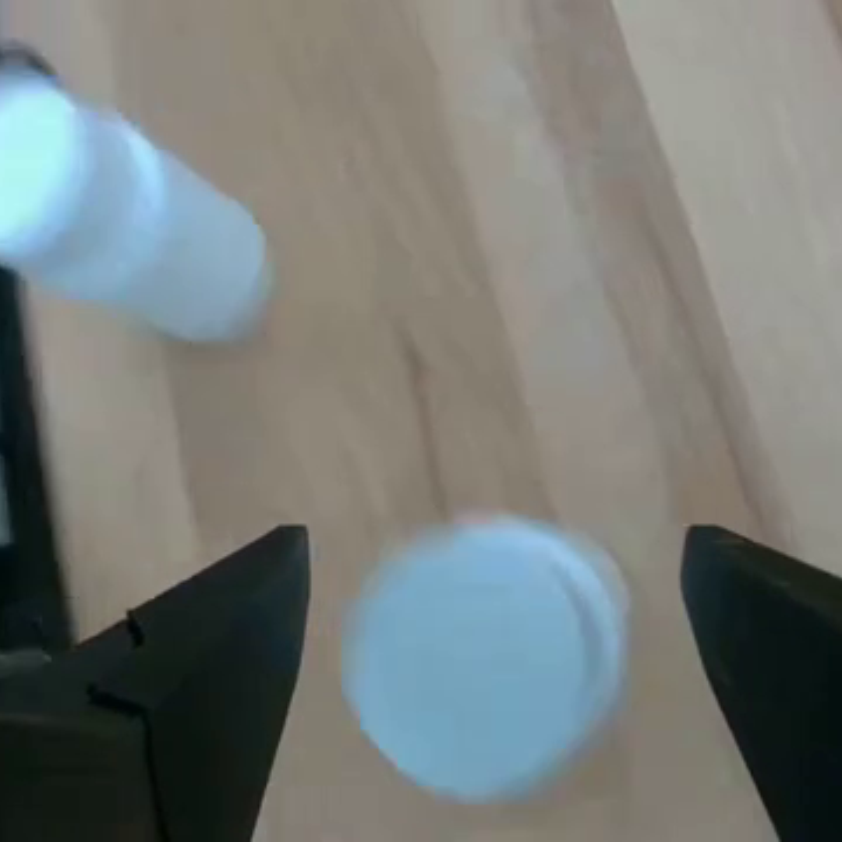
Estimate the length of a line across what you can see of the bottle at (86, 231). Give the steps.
Real span: about 3.7 cm
Opposite edges: (55, 289), (141, 133)
Span in the image = sqrt((141 - 55)^2 + (289 - 133)^2) = 178 px
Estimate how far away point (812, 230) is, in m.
0.163
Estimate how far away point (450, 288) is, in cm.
18.8
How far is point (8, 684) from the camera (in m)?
0.063
